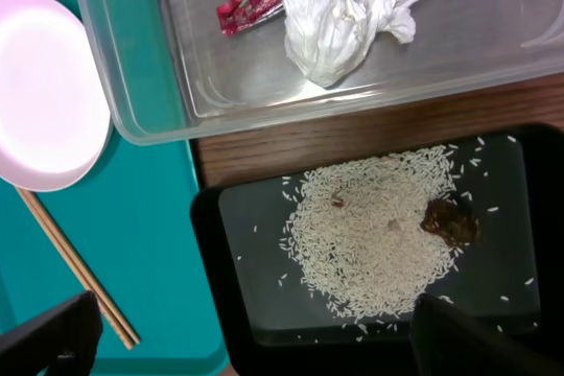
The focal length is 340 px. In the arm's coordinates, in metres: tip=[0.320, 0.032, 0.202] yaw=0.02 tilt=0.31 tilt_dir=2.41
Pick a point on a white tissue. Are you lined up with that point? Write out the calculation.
White tissue: at (332, 26)
Going straight down, the gripper lands at: (309, 176)
Error right in the image ≈ 0.014 m
Error up in the image ≈ 0.108 m
Image right, in the arm's axes = (cos(yaw), sin(yaw)) = (cos(0.02), sin(0.02)) = (1.000, 0.020)
Image up, in the arm's axes = (-sin(yaw), cos(yaw)) = (-0.020, 1.000)
Move = error right · image right + error up · image up = 0.014 · (1.000, 0.020) + 0.108 · (-0.020, 1.000) = (0.012, 0.108) m
New position = tip + move = (0.320, 0.032) + (0.012, 0.108) = (0.332, 0.140) m
Length of the move = √(0.012² + 0.108²) = 0.109 m
Lined up (within 0.02 m)? 0.109 ≥ 0.02, so no
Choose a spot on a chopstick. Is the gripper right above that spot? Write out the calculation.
Chopstick: at (114, 316)
Going straight down, the gripper lands at: (309, 176)
Error right in the image ≈ -0.207 m
Error up in the image ≈ -0.168 m
Image right, in the arm's axes = (cos(yaw), sin(yaw)) = (cos(0.02), sin(0.02)) = (1.000, 0.020)
Image up, in the arm's axes = (-sin(yaw), cos(yaw)) = (-0.020, 1.000)
Move = error right · image right + error up · image up = -0.207 · (1.000, 0.020) + (-0.168) · (-0.020, 1.000) = (-0.204, -0.172) m
New position = tip + move = (0.320, 0.032) + (-0.204, -0.172) = (0.116, -0.140) m
Length of the move = √((-0.204)² + (-0.172)²) = 0.267 m
Lined up (within 0.02 m)? 0.267 ≥ 0.02, so no
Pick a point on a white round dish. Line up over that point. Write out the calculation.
White round dish: at (30, 103)
Going straight down, the gripper lands at: (309, 176)
Error right in the image ≈ -0.287 m
Error up in the image ≈ 0.062 m
Image right, in the arm's axes = (cos(yaw), sin(yaw)) = (cos(0.02), sin(0.02)) = (1.000, 0.020)
Image up, in the arm's axes = (-sin(yaw), cos(yaw)) = (-0.020, 1.000)
Move = error right · image right + error up · image up = -0.287 · (1.000, 0.020) + 0.062 · (-0.020, 1.000) = (-0.288, 0.056) m
New position = tip + move = (0.320, 0.032) + (-0.288, 0.056) = (0.032, 0.088) m
Length of the move = √((-0.288)² + 0.056²) = 0.293 m
Lined up before the move (within 0.02 m)? 0.293 ≥ 0.02, so no
